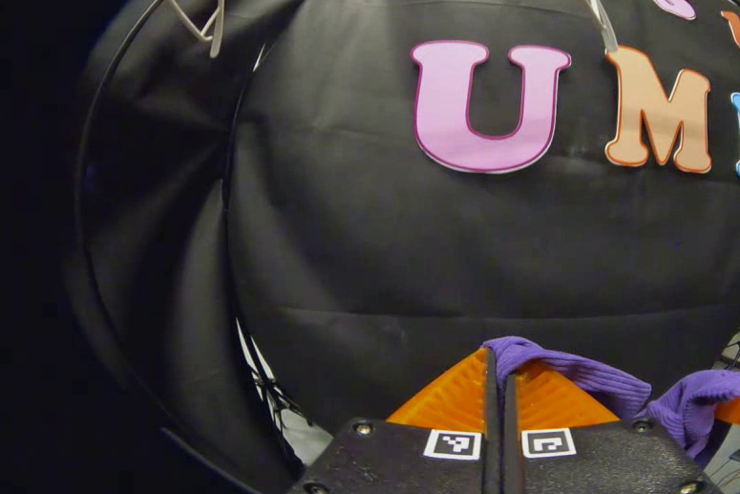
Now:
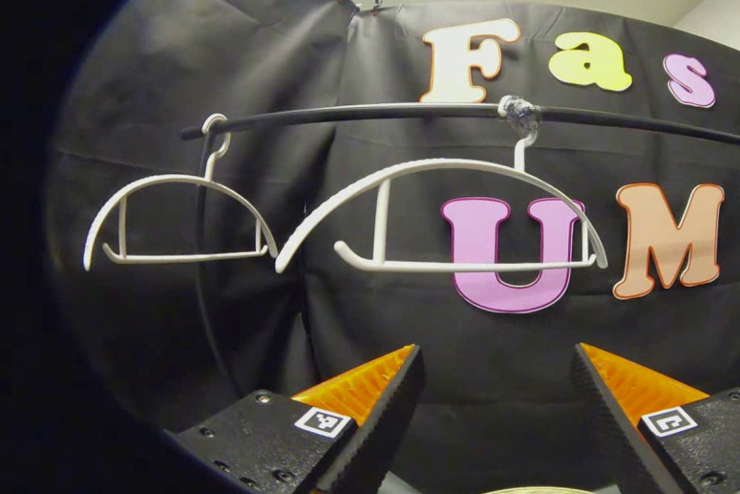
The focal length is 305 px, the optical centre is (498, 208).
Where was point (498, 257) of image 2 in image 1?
[471, 103]
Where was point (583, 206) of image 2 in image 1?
[570, 58]
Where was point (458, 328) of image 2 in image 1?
[414, 188]
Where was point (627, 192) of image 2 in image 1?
[616, 52]
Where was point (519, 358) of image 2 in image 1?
[491, 236]
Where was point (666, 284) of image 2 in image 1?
[661, 159]
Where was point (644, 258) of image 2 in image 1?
[637, 121]
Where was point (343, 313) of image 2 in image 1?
[273, 171]
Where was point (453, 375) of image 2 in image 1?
[402, 258]
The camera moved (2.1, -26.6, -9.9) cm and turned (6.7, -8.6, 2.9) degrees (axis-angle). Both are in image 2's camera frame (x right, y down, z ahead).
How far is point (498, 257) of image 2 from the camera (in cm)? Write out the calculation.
Same point in image 1: (471, 103)
Lens distortion: too large to triangulate
Depth ~ 63.8 cm
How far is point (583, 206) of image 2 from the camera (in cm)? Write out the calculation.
Same point in image 1: (570, 58)
Lens distortion: too large to triangulate
Depth ~ 63.3 cm
